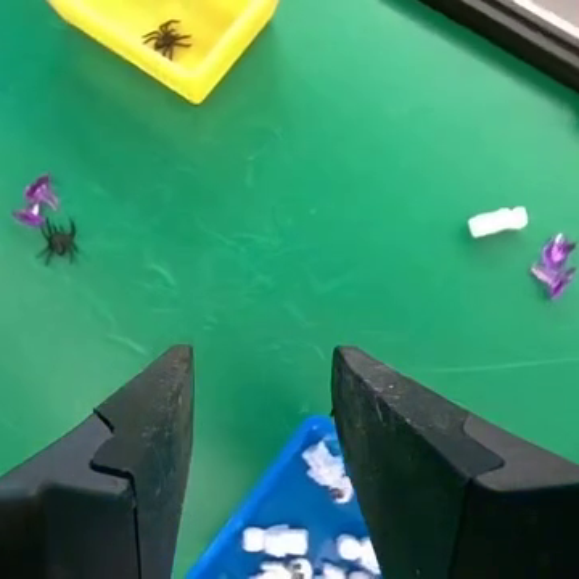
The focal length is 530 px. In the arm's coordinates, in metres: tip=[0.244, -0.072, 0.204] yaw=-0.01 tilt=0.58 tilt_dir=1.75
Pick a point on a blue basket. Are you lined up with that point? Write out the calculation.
Blue basket: pixel (290, 500)
Where the gripper would land: (286, 390)
Error right in the image ~ 0.002 m
Error up in the image ~ -0.062 m
Image right, in the arm's axes = (cos(yaw), sin(yaw)) = (cos(-0.01), sin(-0.01)) = (1.000, -0.010)
Image up, in the arm's axes = (-sin(yaw), cos(yaw)) = (0.010, 1.000)
Move = error right * image right + error up * image up = 0.002 * (1.000, -0.010) + (-0.062) * (0.010, 1.000) = (0.001, -0.062) m
New position = tip + move = (0.244, -0.072) + (0.001, -0.062) = (0.245, -0.134) m
Length of the move = sqrt(0.001**2 + (-0.062)**2) = 0.062 m
Lined up (within 0.02 m)? 0.062 >= 0.02, so no
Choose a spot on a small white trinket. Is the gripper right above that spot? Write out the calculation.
Small white trinket: pixel (505, 219)
Where the gripper would land: (286, 390)
Error right in the image ~ 0.134 m
Error up in the image ~ 0.101 m
Image right, in the arm's axes = (cos(yaw), sin(yaw)) = (cos(-0.01), sin(-0.01)) = (1.000, -0.010)
Image up, in the arm's axes = (-sin(yaw), cos(yaw)) = (0.010, 1.000)
Move = error right * image right + error up * image up = 0.134 * (1.000, -0.010) + 0.101 * (0.010, 1.000) = (0.135, 0.100) m
New position = tip + move = (0.244, -0.072) + (0.135, 0.100) = (0.379, 0.028) m
Length of the move = sqrt(0.135**2 + 0.100**2) = 0.168 m
Lined up (within 0.02 m)? 0.168 >= 0.02, so no
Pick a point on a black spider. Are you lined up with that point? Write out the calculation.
Black spider: pixel (166, 39)
Where the gripper would land: (286, 390)
Error right in the image ~ -0.078 m
Error up in the image ~ 0.238 m
Image right, in the arm's axes = (cos(yaw), sin(yaw)) = (cos(-0.01), sin(-0.01)) = (1.000, -0.010)
Image up, in the arm's axes = (-sin(yaw), cos(yaw)) = (0.010, 1.000)
Move = error right * image right + error up * image up = -0.078 * (1.000, -0.010) + 0.238 * (0.010, 1.000) = (-0.076, 0.239) m
New position = tip + move = (0.244, -0.072) + (-0.076, 0.239) = (0.168, 0.167) m
Length of the move = sqrt((-0.076)**2 + 0.239**2) = 0.251 m
Lined up (within 0.02 m)? 0.251 >= 0.02, so no
